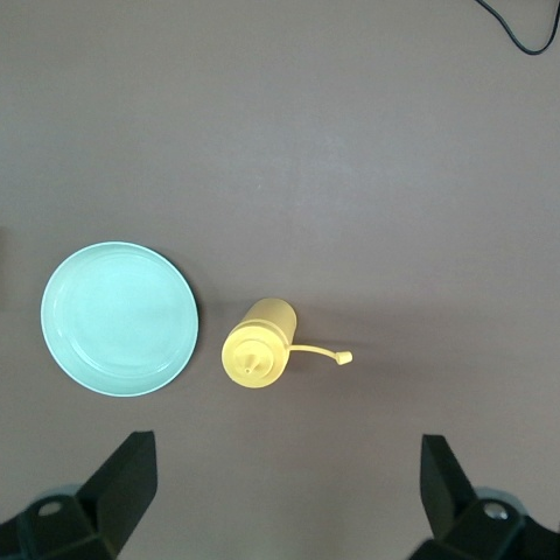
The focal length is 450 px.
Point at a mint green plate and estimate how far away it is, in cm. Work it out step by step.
Location: (118, 314)
Opposite edges: (63, 262), (176, 375)
Apparent size = √((176 − 63)² + (375 − 262)²) = 160 px
Physical size ≈ 19.8 cm
Depth = focal length × physical size ÷ apparent size = 450 × 19.8 ÷ 160 = 55.7 cm
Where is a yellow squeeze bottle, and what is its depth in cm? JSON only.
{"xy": [258, 344], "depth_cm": 41.8}
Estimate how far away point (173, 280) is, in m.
0.570
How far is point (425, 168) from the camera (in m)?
0.564
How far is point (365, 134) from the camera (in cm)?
55.9
